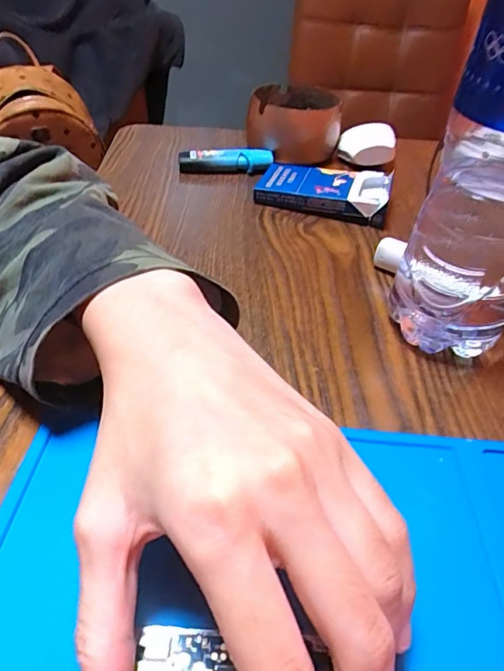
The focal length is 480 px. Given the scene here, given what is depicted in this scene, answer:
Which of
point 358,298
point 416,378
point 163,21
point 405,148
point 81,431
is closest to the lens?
point 81,431

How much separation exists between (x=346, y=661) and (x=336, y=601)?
0.013 metres

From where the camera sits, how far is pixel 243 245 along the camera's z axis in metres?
0.340

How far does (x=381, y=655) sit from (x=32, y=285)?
0.188 meters

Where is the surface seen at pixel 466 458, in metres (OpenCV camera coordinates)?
(0.097, 0.056, 0.219)

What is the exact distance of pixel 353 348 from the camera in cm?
27.1

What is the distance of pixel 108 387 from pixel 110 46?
1.126 metres

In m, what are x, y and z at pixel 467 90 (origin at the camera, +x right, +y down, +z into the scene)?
(0.089, -0.101, 0.199)

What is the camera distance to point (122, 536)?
0.141m

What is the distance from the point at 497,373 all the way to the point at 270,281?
0.468ft

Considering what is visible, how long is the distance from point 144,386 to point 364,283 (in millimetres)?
201

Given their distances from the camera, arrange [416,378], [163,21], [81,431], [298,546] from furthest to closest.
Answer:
[163,21], [416,378], [81,431], [298,546]

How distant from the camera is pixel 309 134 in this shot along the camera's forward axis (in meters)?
0.467

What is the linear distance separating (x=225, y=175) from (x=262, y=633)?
38.0cm

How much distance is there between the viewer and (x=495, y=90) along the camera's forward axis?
0.616 ft

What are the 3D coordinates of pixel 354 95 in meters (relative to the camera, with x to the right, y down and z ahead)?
(0.246, -0.574, 1.158)

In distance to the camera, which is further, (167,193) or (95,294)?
(167,193)

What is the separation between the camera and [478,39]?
18.7 centimetres

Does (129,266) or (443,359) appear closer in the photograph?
(129,266)

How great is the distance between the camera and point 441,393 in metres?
0.248

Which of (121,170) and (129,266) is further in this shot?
(121,170)

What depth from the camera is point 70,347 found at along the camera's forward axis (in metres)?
0.251

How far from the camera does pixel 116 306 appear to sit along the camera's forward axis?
17.8 cm
